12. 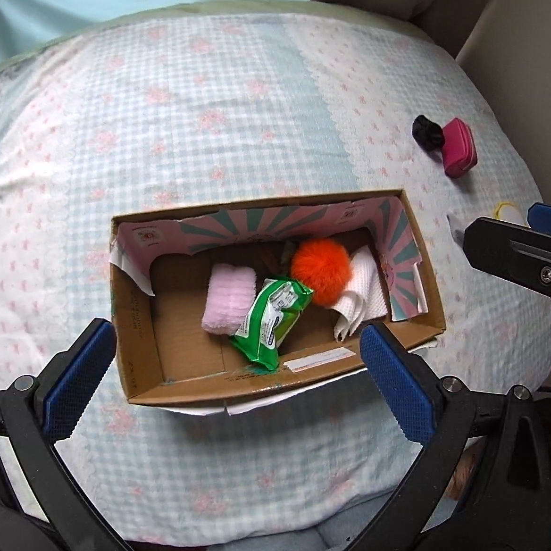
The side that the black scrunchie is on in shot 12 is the right.
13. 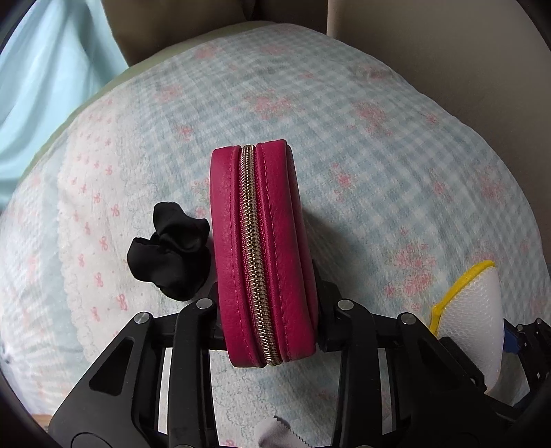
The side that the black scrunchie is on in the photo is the left.
